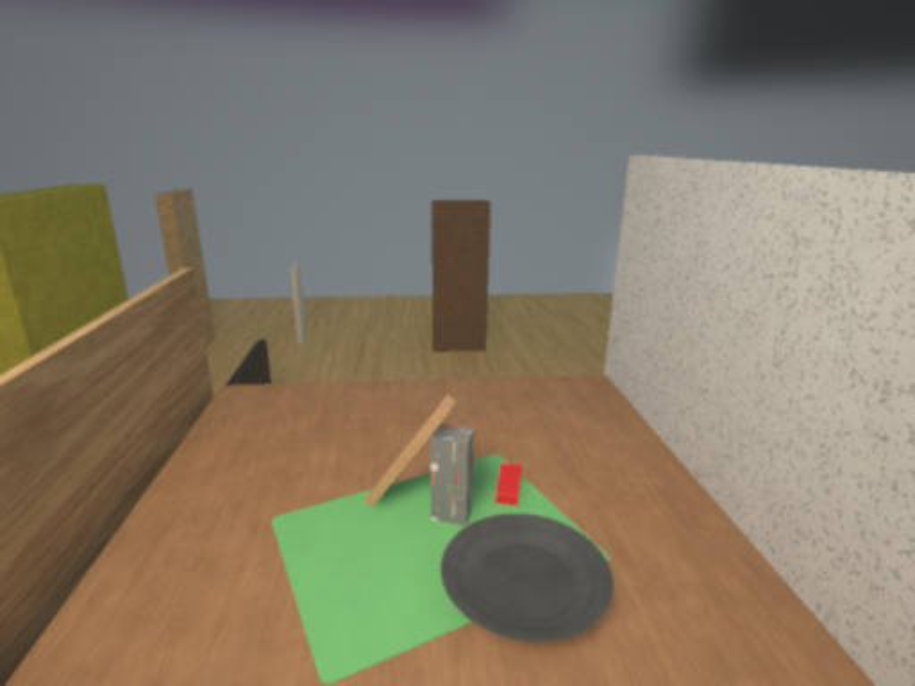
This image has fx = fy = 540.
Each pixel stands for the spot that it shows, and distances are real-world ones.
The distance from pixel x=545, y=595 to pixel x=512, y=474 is 10.4 in.
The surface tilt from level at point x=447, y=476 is 90°.
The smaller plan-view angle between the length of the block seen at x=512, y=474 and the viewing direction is 10°.
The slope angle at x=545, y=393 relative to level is 0°.
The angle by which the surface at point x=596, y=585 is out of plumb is 68°.
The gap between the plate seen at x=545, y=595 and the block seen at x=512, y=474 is 1.8 in.
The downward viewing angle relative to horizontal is 21°.
